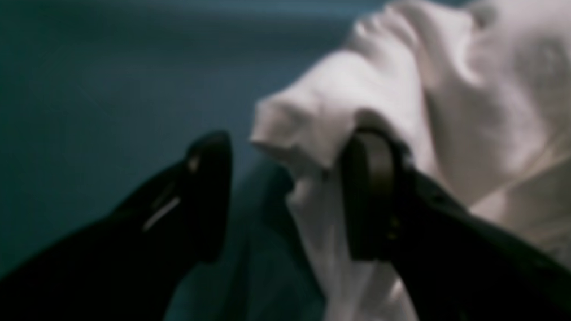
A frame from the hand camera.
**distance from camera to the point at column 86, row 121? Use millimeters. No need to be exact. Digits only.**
161

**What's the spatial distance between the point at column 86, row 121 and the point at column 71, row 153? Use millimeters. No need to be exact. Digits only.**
18

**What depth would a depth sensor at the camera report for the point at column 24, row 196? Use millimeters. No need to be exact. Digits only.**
156

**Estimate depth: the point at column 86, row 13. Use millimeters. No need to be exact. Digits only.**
164

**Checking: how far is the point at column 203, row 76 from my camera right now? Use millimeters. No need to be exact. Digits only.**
166

